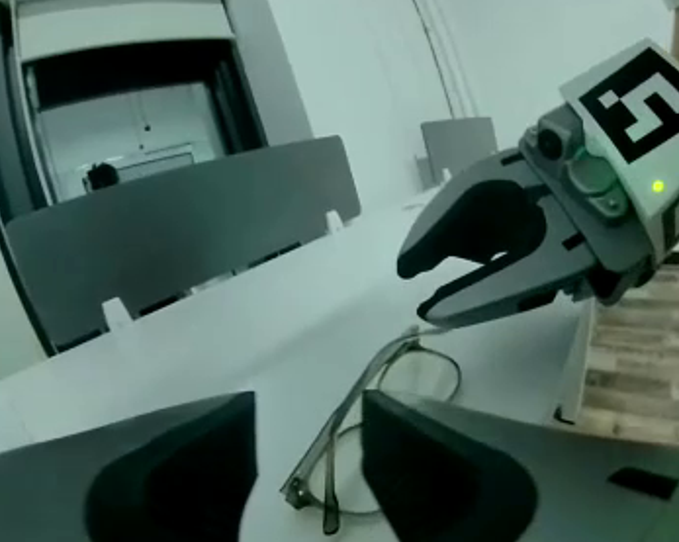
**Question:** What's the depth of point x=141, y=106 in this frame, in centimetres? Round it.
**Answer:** 92cm

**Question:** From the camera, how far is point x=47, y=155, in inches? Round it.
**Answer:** 28in

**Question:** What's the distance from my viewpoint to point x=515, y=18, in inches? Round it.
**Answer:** 49in

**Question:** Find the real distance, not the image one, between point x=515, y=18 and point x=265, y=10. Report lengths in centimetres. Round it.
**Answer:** 149cm

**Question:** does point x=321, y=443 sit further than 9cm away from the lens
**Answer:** Yes

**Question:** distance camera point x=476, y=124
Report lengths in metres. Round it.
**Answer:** 1.40m

